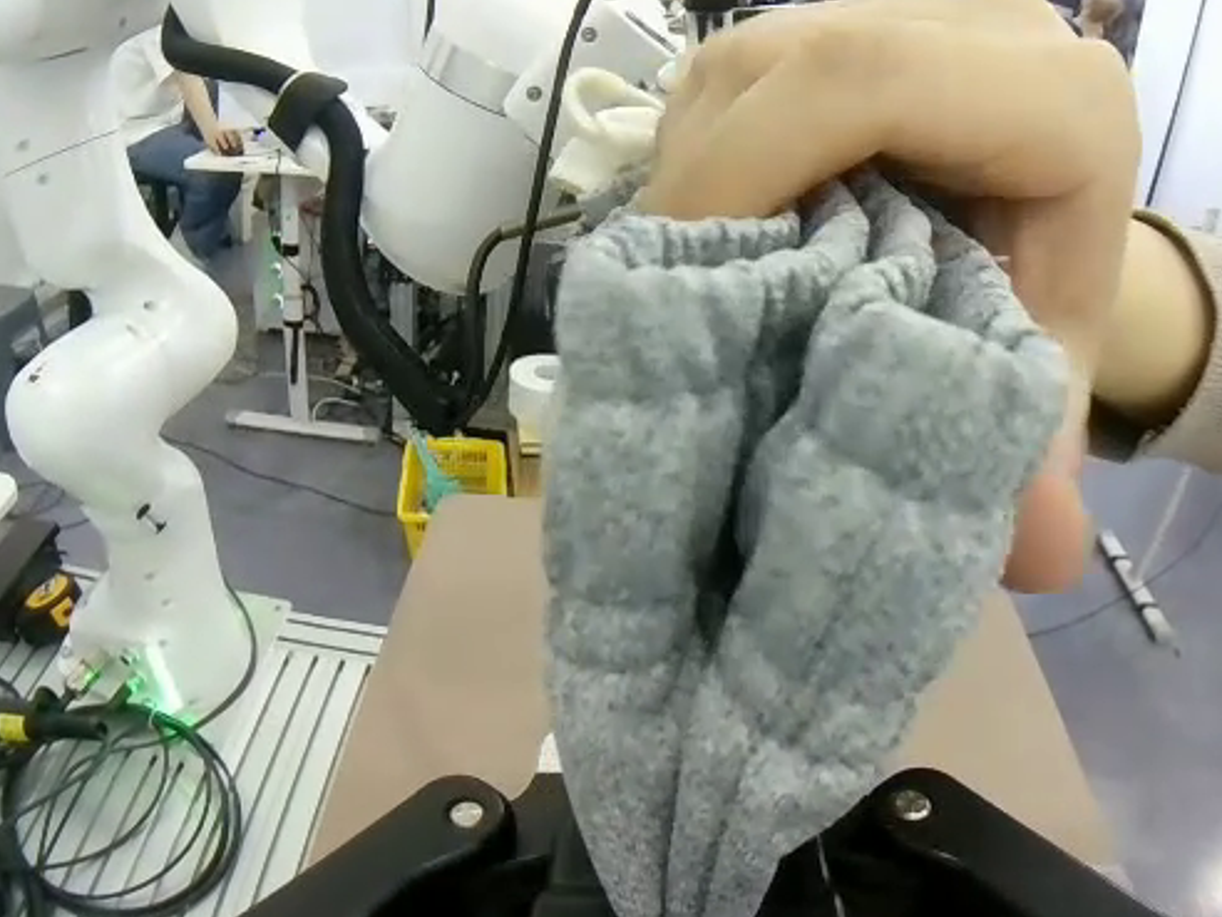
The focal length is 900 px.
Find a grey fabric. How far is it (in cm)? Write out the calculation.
Position in the image: (808, 421)
Endpoints: (552, 582), (994, 582)
Apparent size = 994 − 552 = 442 px
Actual size ≈ 3.9 cm
Distance from the camera = focal length × actual size / apparent size = 900 × 3.9 / 442 = 7.9 cm
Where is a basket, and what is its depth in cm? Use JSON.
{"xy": [475, 463], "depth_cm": 217.7}
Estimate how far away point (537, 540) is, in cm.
86.5
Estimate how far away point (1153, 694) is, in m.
1.988
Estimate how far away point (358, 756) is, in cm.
60.1
